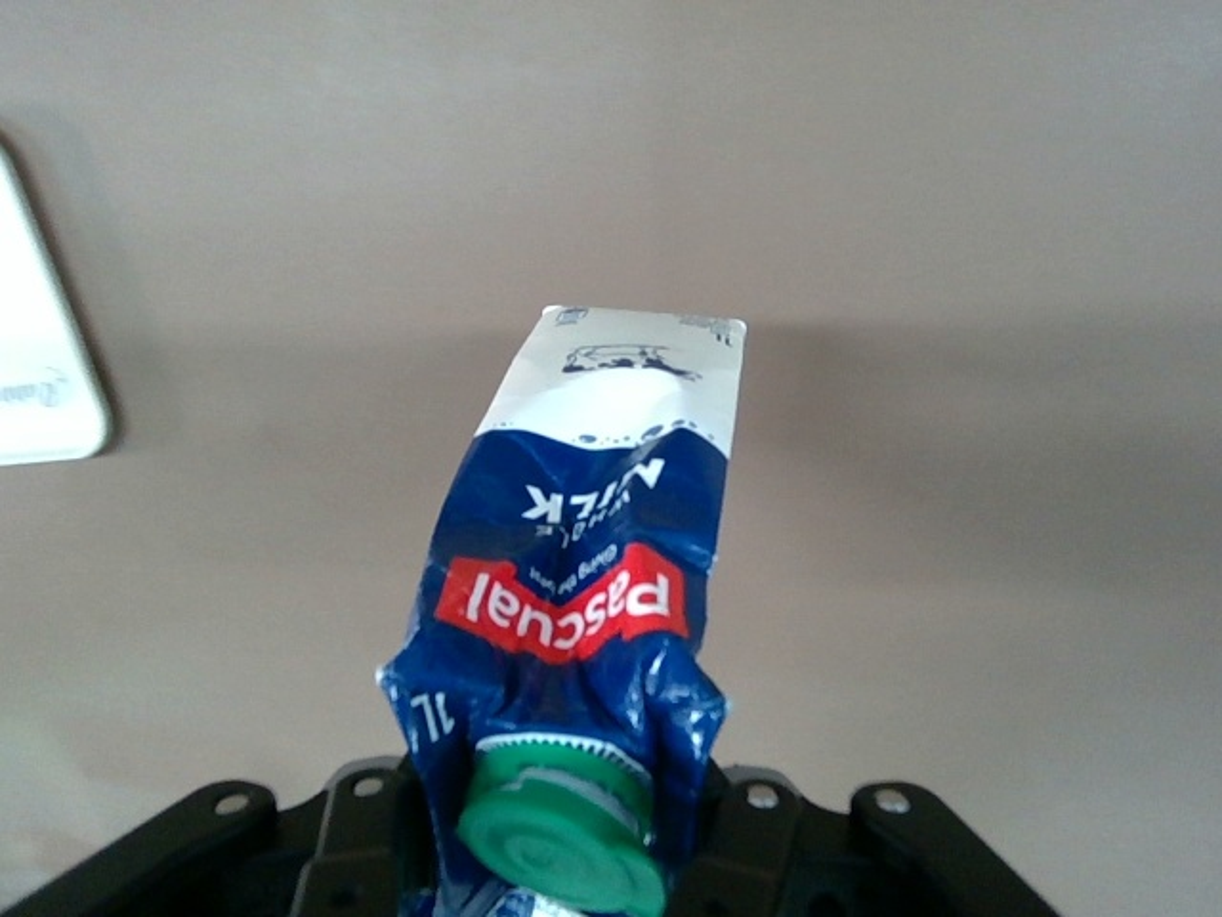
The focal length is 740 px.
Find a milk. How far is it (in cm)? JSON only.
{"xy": [602, 537], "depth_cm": 14.5}
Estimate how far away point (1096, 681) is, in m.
0.456
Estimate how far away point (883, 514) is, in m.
0.440
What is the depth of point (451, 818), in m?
0.121
